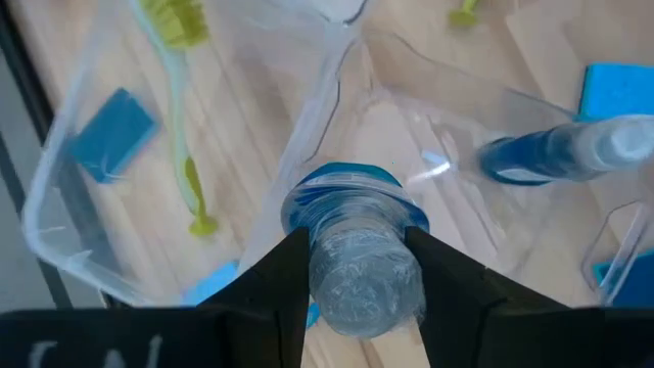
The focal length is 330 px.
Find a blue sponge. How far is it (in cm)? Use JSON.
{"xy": [121, 128], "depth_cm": 40.3}
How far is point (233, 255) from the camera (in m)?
0.387
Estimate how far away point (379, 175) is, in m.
0.138
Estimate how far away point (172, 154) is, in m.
0.398
